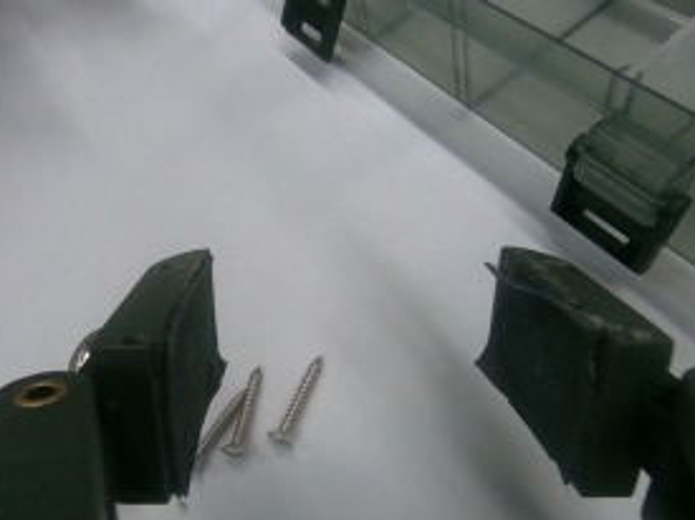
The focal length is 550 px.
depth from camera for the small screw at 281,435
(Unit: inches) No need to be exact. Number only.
5
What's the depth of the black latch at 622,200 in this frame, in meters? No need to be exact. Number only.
0.11
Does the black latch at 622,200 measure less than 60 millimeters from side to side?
yes
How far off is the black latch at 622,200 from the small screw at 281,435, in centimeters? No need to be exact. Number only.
9
